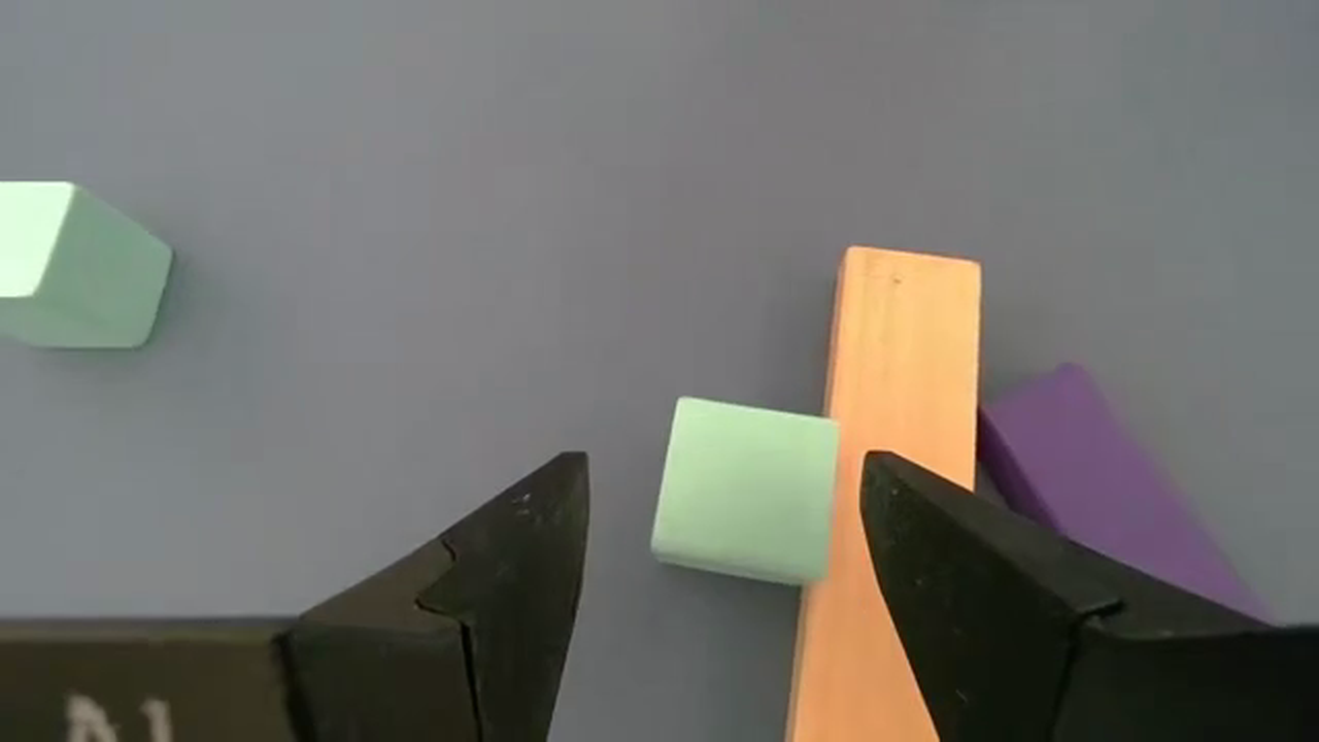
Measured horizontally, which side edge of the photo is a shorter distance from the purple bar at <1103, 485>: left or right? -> right
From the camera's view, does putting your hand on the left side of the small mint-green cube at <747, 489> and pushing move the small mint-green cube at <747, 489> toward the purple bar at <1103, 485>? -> yes
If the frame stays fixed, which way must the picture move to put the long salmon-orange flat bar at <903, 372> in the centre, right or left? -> left
